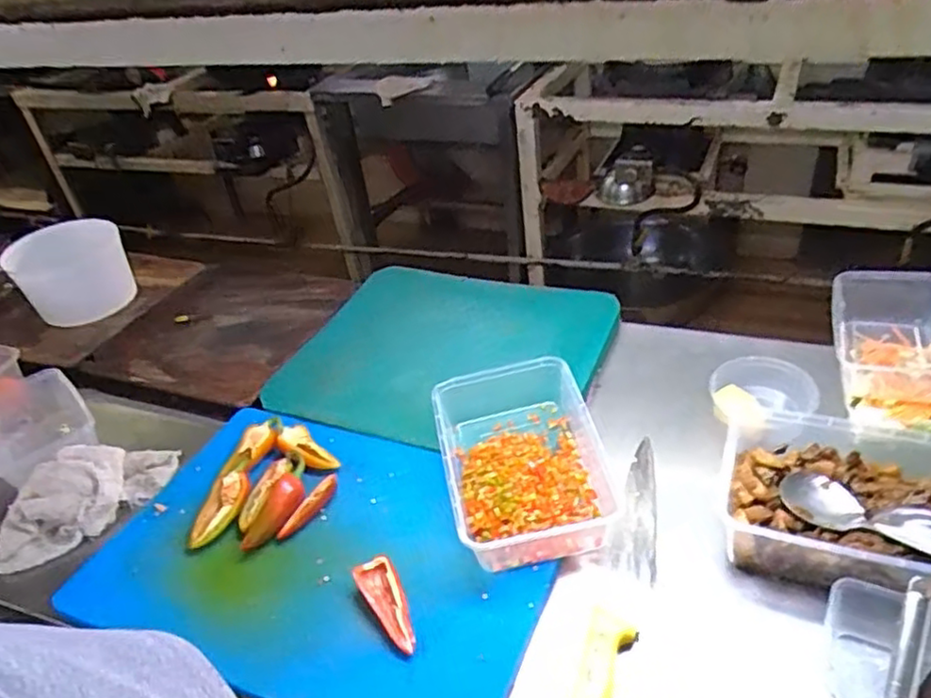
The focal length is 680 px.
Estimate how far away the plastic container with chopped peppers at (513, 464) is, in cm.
69.9
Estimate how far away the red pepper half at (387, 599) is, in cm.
61.3
